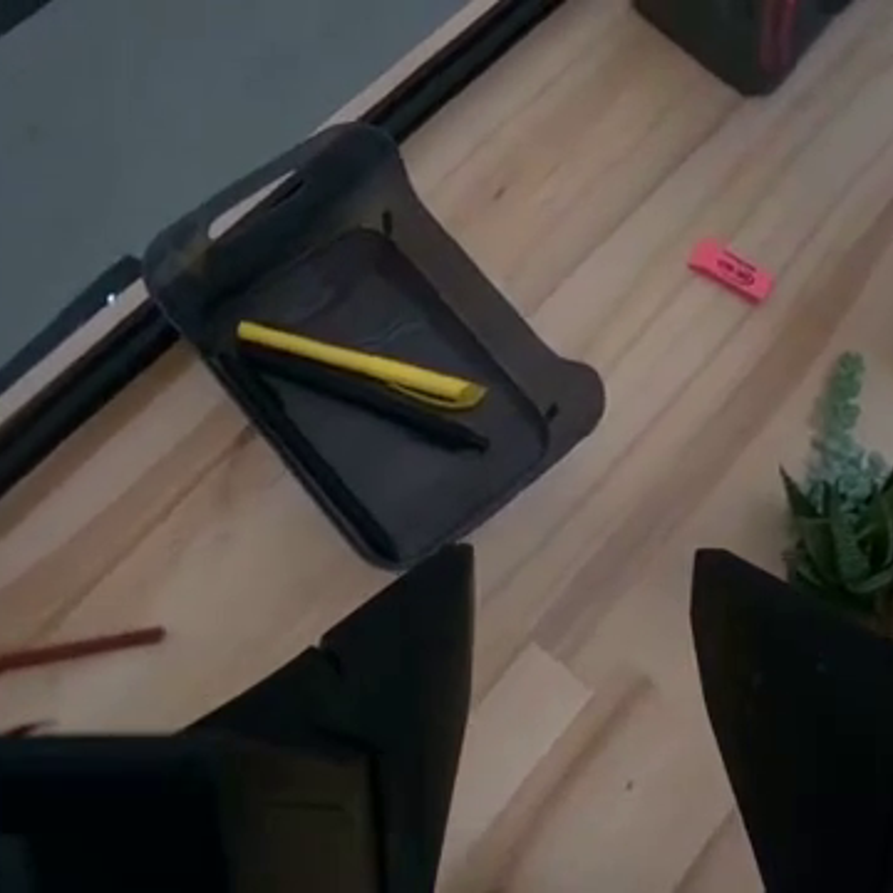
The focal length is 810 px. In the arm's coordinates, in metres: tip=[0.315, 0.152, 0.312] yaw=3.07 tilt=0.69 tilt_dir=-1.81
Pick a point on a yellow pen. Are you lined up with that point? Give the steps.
Yellow pen: at (437, 388)
Going straight down, the gripper lands at: (465, 691)
Gap right in the image ≈ -0.019 m
Gap up in the image ≈ 0.156 m
Image right, in the arm's axes = (cos(yaw), sin(yaw)) = (cos(3.07), sin(3.07)) = (-0.997, 0.072)
Image up, in the arm's axes = (-sin(yaw), cos(yaw)) = (-0.072, -0.997)
Move = gap right * image right + gap up * image up = -0.019 * (-0.997, 0.072) + 0.156 * (-0.072, -0.997) = (0.008, -0.157) m
New position = tip + move = (0.315, 0.152) + (0.008, -0.157) = (0.323, -0.005) m
Distance to move = sqrt(0.008^2 + (-0.157)^2) = 0.157 m
Lined up (within 0.02 m)? 0.157 >= 0.02, so no
